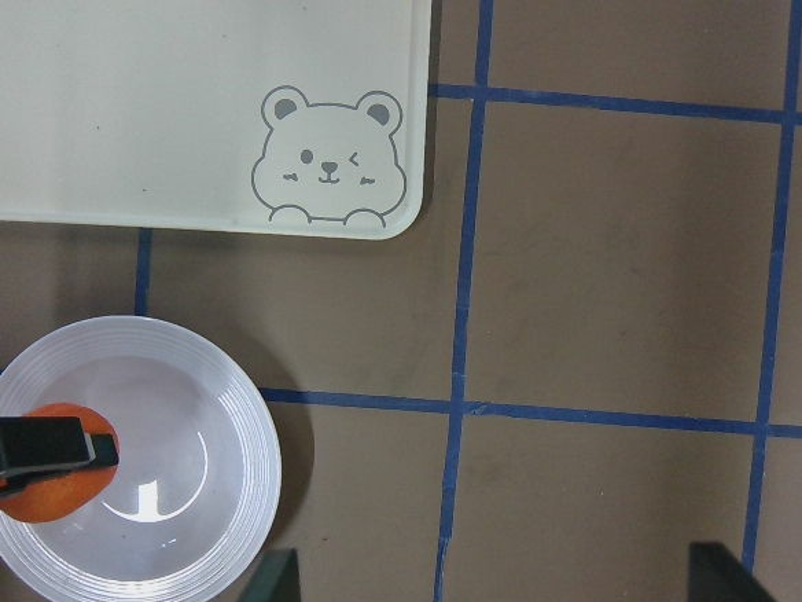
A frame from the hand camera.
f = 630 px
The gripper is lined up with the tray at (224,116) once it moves 18 cm to the left and 19 cm up.
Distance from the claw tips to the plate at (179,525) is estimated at 40 cm.
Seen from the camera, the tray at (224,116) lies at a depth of 48 cm.
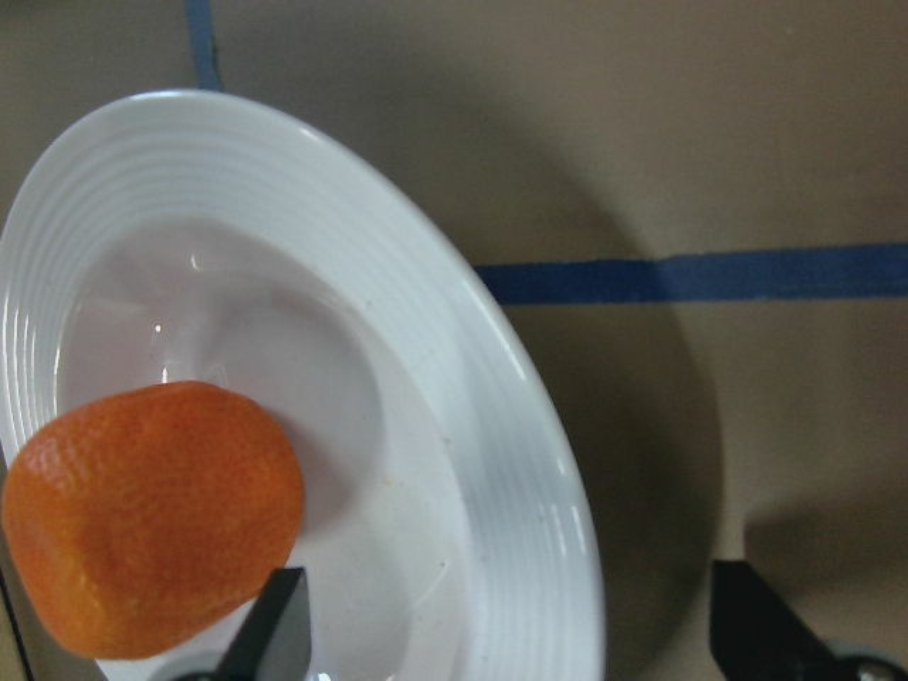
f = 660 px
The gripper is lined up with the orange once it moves 9 cm to the left and 2 cm up.
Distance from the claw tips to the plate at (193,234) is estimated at 12 cm.
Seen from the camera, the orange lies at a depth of 16 cm.
